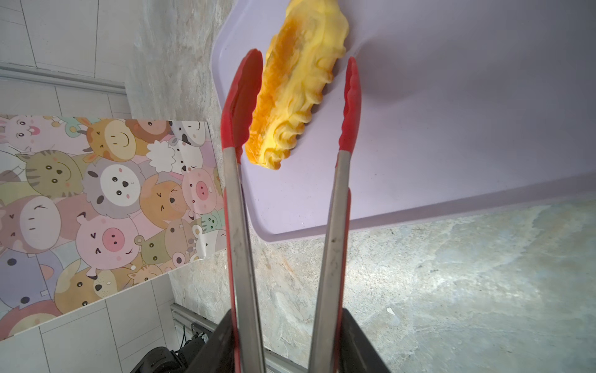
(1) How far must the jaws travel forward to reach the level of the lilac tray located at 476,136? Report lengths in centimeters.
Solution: Looks like 7.2 centimeters.
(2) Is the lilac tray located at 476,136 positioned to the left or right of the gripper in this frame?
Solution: Right, no doubt.
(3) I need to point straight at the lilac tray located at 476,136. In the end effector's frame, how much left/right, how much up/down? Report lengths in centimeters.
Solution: Go 12.1 centimeters right and 6.3 centimeters up.
